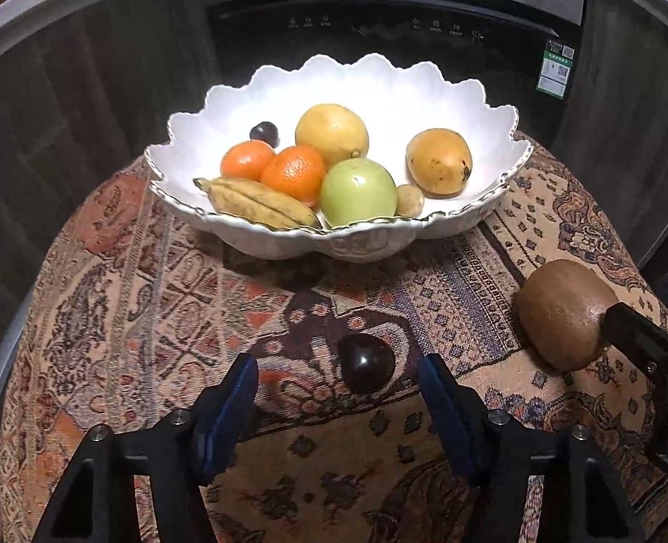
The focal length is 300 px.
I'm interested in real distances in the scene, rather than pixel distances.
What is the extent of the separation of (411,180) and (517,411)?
7.01 inches

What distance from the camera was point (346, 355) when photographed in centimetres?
13.5

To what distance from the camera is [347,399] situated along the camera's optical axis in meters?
0.138

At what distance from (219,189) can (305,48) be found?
14.55 inches

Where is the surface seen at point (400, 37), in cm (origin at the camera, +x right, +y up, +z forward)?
(9.3, 33.5, 32.6)

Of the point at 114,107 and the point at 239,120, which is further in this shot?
the point at 114,107

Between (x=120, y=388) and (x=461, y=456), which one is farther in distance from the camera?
(x=120, y=388)

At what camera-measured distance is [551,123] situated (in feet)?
1.056

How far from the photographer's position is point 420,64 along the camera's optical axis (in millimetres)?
255

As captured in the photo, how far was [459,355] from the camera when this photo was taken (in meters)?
0.147

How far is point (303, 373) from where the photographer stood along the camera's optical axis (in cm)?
14.8

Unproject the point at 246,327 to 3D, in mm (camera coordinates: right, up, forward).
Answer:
(-51, -32, 167)

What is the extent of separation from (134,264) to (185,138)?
11.5 centimetres

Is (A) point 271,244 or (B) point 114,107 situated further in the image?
(B) point 114,107

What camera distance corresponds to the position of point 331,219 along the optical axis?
0.587 ft

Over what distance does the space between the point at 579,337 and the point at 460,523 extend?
4.08 inches

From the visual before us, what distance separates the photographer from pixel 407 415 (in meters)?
0.131
